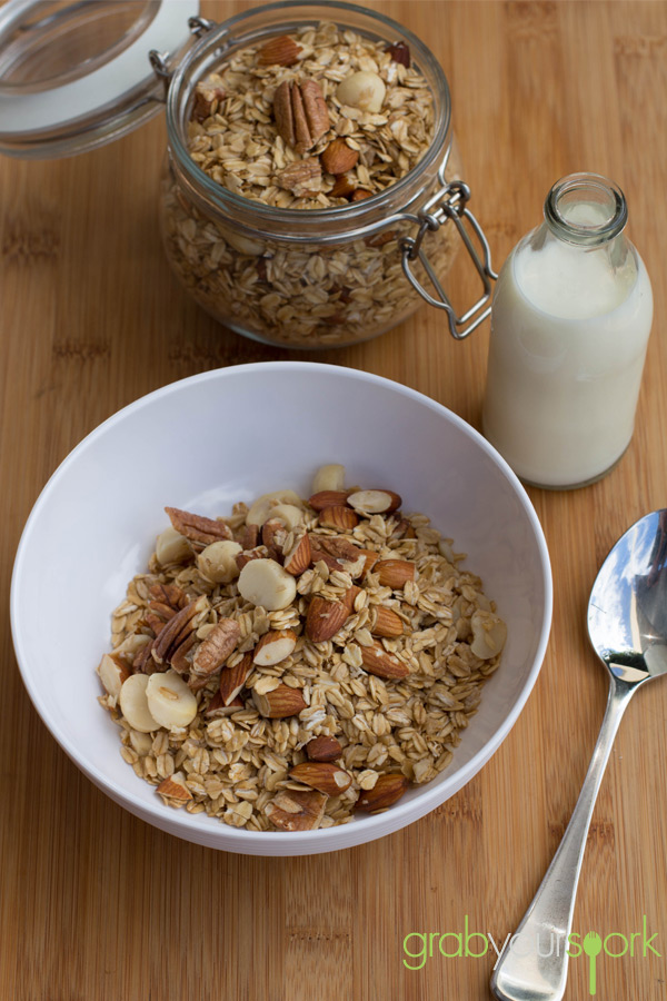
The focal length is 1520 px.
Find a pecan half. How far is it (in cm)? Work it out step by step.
Pixel: (300, 114)
Opposite edges: (297, 83), (305, 151)
Size in the image = sqrt((305 - 297)**2 + (151 - 83)**2) = 68 px
Physical size ~ 2.2 cm
Distance = focal length * physical size / size in the image = 1520 * 2.2 / 68 = 49.2 cm
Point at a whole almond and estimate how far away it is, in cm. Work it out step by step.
Pixel: (322, 776)
Opposite edges: (290, 769), (351, 783)
Size in the image = sqrt((351 - 290)**2 + (783 - 769)**2) = 63 px
Physical size ~ 1.8 cm
Distance = focal length * physical size / size in the image = 1520 * 1.8 / 63 = 43.4 cm
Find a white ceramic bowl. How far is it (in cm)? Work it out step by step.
Pixel: (247, 464)
Opposite edges: (11, 593), (531, 508)
Size in the image = sqrt((531 - 11)**2 + (593 - 508)**2) = 527 px
Physical size ~ 17.1 cm
Distance = focal length * physical size / size in the image = 1520 * 17.1 / 527 = 49.3 cm
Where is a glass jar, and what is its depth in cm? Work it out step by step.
Pixel: (569, 338)
Opposite edges: (551, 487), (589, 174)
Size in the image = sqrt((589 - 551)**2 + (487 - 174)**2) = 315 px
Physical size ~ 9.7 cm
Distance = focal length * physical size / size in the image = 1520 * 9.7 / 315 = 46.8 cm
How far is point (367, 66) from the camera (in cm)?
49.9
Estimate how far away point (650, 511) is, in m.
0.521
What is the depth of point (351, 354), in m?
0.551
